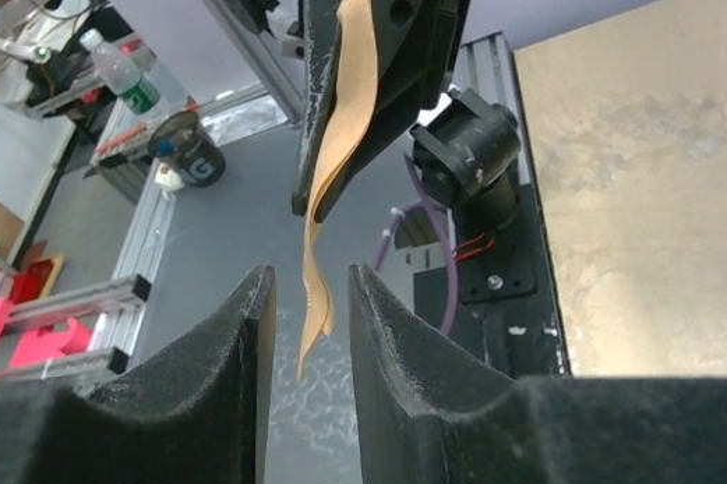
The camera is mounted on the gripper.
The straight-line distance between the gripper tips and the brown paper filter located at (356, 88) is 83 mm.
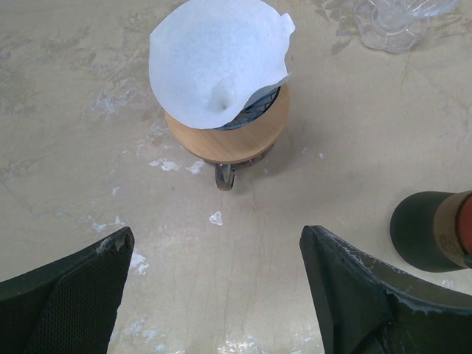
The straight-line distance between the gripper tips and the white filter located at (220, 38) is 181 mm.
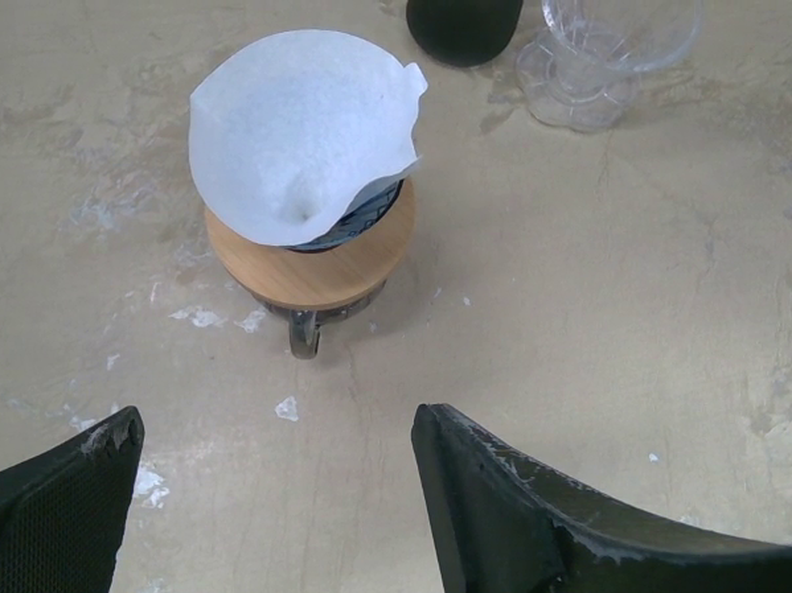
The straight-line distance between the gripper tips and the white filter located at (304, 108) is 193 mm.
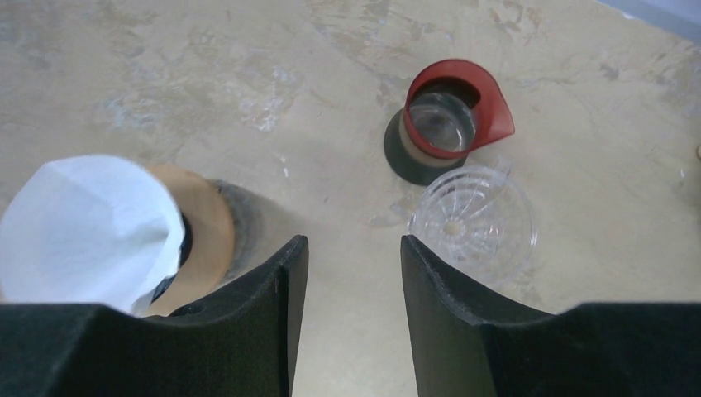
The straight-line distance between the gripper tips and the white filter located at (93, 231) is 209 mm.
